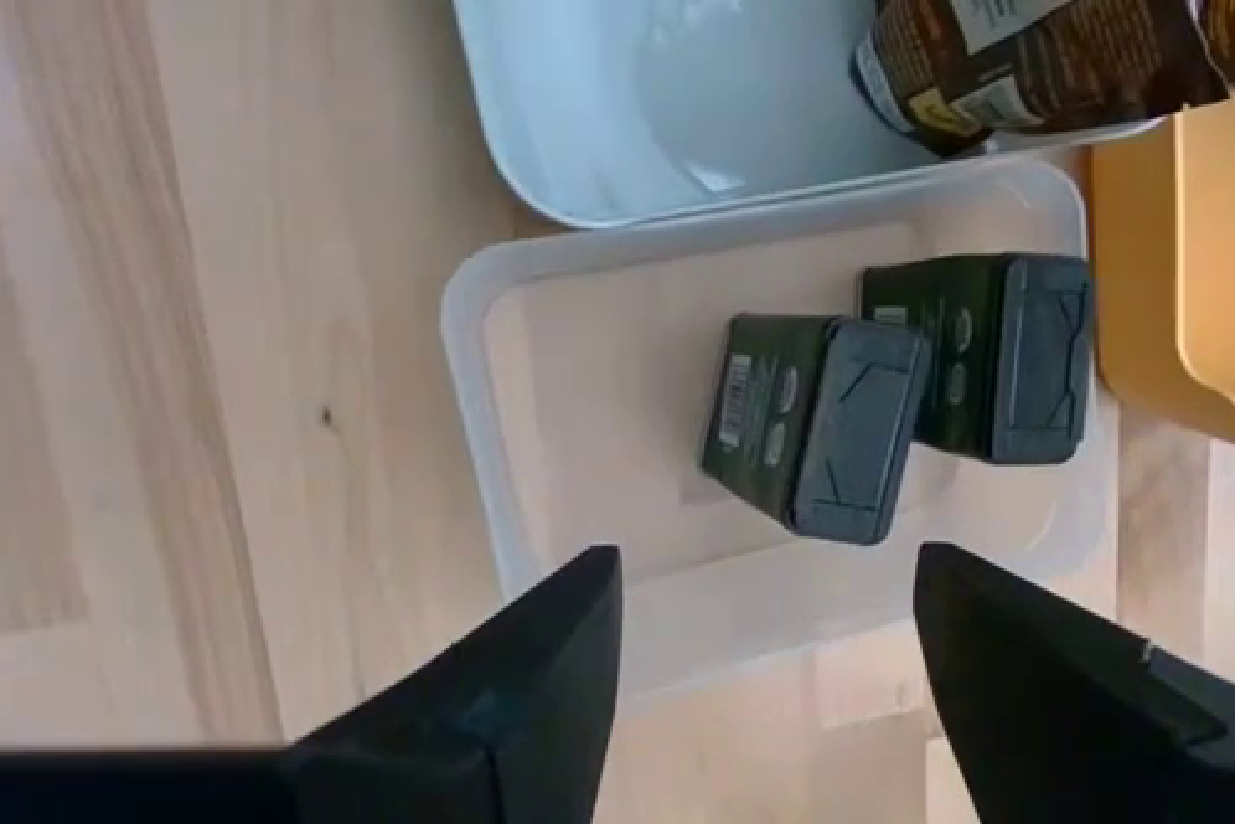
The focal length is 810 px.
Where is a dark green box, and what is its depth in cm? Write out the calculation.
Pixel: (822, 373)
Endpoints: (789, 530), (835, 319)
Apparent size = √((835 - 789)² + (530 - 319)²) = 216 px
Actual size ≈ 5.5 cm
Depth = focal length × actual size / apparent size = 810 × 5.5 / 216 = 20.6 cm
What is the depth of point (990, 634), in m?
0.08
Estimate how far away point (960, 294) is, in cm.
23.4
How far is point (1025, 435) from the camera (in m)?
0.22
